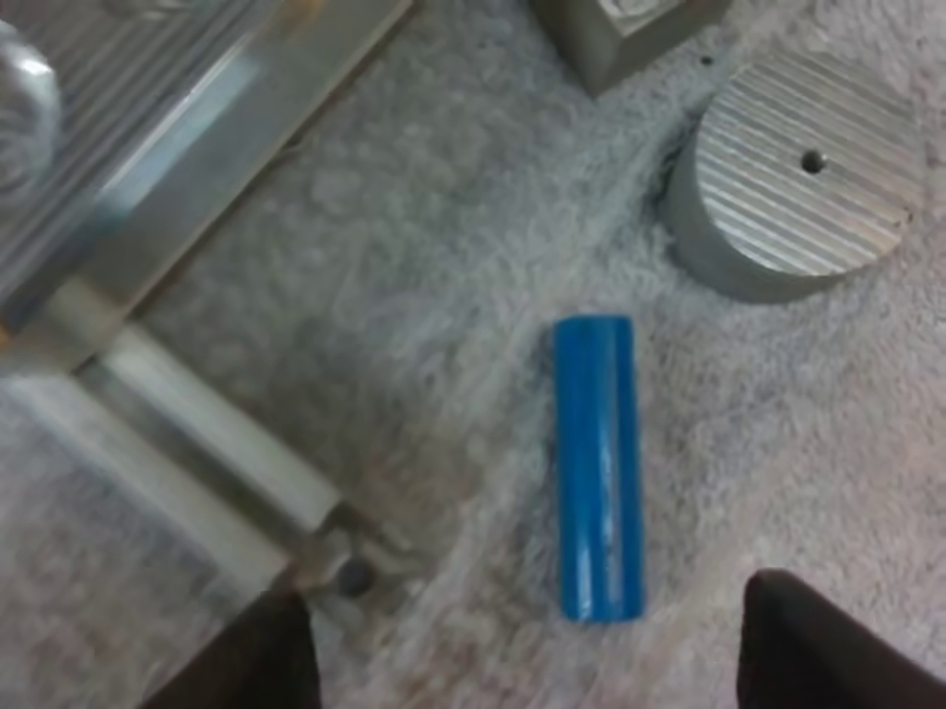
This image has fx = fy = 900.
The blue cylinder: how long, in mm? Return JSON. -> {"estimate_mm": 65}
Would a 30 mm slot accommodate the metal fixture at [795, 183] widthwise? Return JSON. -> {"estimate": false}
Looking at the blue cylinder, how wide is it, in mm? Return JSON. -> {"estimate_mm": 17}
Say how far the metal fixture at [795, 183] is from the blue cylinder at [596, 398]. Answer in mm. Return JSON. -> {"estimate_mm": 61}
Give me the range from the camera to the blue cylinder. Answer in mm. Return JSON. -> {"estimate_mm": 193}
